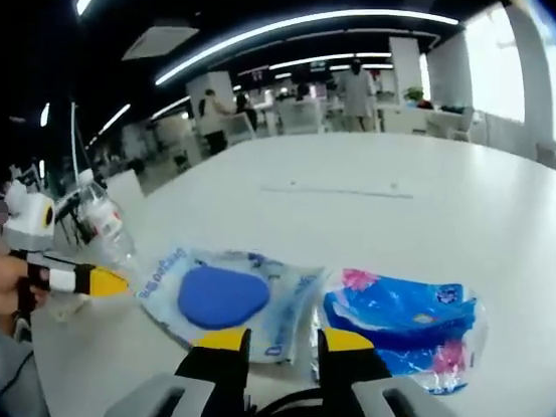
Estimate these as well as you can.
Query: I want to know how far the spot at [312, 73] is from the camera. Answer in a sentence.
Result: It's about 2.65 metres away.
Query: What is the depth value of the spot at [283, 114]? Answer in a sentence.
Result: Its depth is about 2.56 metres.
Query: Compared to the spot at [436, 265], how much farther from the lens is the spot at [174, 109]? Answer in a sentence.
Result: Depth difference is 3.89 metres.
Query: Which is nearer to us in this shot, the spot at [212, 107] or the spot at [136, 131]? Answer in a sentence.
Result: The spot at [212, 107] is closest.
